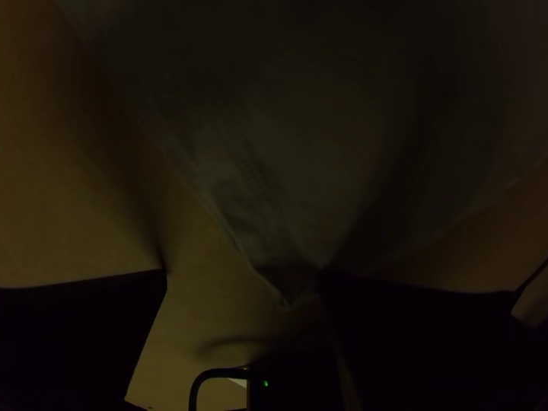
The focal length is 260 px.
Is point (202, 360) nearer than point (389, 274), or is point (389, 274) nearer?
point (389, 274)

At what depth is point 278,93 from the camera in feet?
0.245

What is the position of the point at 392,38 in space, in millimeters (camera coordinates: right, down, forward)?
(40, -54, 67)

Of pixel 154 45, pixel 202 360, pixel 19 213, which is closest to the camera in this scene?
pixel 154 45

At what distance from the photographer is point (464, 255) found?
0.123 metres

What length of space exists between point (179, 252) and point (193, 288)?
23 mm

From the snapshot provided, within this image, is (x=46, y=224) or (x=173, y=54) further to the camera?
(x=46, y=224)

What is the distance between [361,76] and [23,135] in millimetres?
132

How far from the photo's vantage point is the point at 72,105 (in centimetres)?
6.8

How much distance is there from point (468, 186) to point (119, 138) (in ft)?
0.480

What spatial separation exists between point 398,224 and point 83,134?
0.129 m

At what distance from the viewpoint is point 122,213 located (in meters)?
0.092

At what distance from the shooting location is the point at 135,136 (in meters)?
0.077

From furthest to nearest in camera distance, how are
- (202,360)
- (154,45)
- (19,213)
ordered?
(202,360) > (19,213) > (154,45)

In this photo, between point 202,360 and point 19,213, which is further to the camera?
point 202,360

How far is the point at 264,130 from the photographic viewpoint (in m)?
0.080

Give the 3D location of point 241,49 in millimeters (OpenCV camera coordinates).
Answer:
(-8, -46, 67)

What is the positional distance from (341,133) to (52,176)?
0.371 feet

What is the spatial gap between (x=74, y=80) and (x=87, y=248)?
77mm

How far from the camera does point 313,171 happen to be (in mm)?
89

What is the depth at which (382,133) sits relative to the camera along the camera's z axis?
0.084m

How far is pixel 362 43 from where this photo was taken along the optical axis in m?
0.068

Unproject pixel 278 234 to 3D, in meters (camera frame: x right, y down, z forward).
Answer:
(0.002, 0.011, 0.101)
